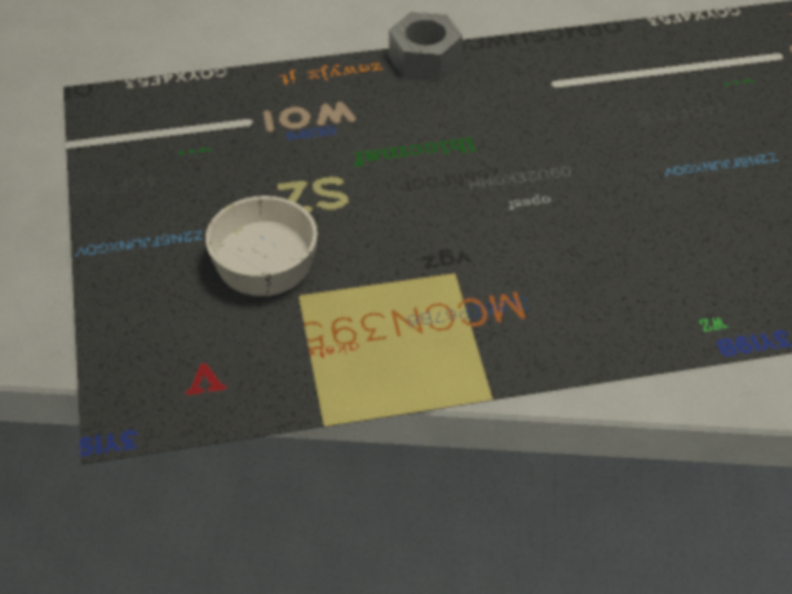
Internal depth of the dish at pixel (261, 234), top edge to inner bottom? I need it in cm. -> Approx. 1.5 centimeters.
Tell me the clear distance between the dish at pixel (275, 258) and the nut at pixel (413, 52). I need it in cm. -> Approx. 13.8 centimeters.
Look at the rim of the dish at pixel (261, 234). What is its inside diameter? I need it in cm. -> Approx. 5.3 centimeters.
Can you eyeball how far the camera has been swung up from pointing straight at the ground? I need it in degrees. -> Approx. 42°.
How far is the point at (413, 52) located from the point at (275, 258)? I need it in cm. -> Approx. 16.9 centimeters.
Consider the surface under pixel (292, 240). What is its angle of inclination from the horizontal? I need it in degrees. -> Approx. 1°.
